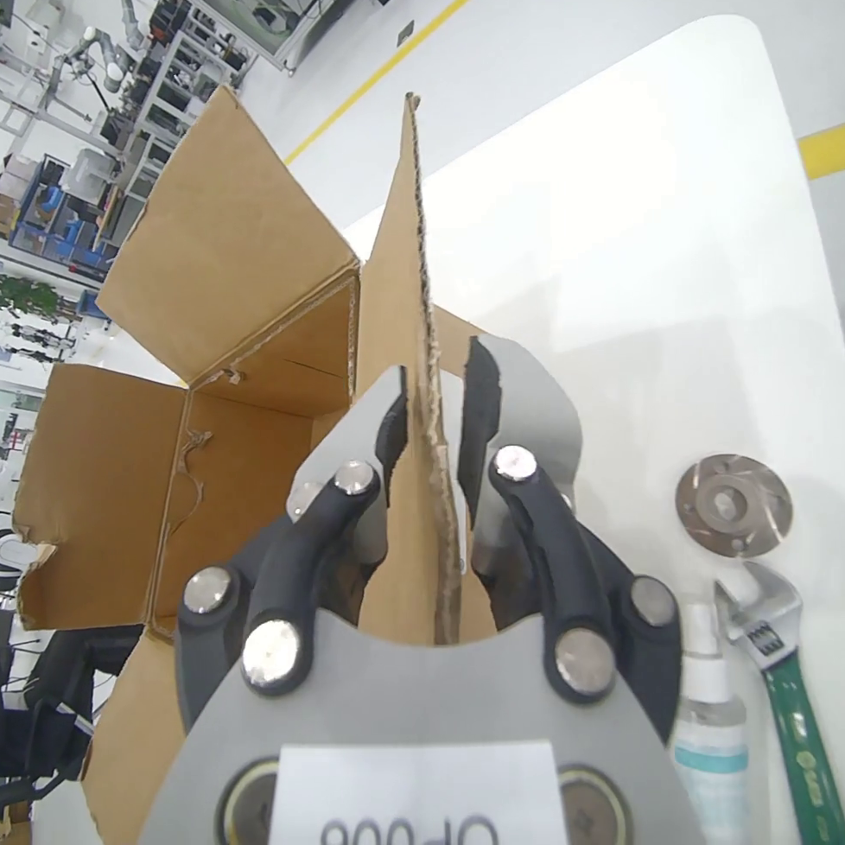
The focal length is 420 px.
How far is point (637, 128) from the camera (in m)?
0.324
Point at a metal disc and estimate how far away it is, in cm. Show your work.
Location: (734, 502)
Endpoints: (718, 554), (750, 458)
Size in the image = √((750 - 718)² + (554 - 458)²) = 101 px
True size ≈ 5.6 cm
Depth = focal length · true size / size in the image = 420 · 5.6 / 101 = 23.3 cm
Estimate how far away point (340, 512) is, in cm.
7.9
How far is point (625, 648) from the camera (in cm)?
6.3
